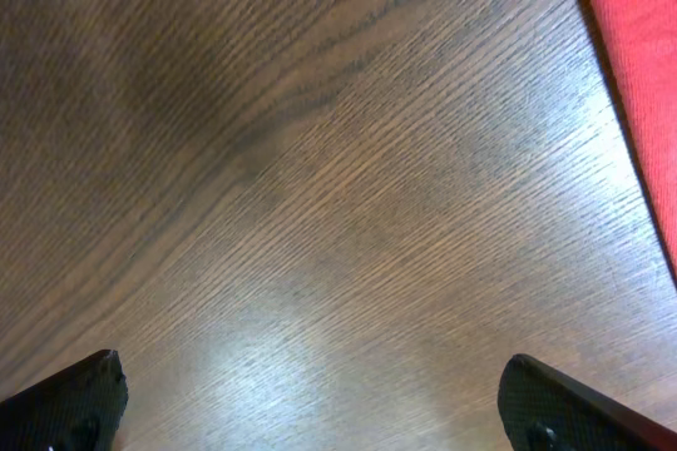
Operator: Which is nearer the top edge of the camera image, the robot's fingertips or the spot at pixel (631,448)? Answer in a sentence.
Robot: The robot's fingertips are closer to the top edge than the spot at pixel (631,448).
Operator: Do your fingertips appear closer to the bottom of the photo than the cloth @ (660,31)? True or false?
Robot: True.
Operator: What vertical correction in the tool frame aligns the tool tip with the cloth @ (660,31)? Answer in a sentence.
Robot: In the end effector frame, the vertical misalignment between the approach axis and the cloth @ (660,31) is 73 millimetres up.
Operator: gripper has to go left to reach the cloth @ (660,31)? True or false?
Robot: false
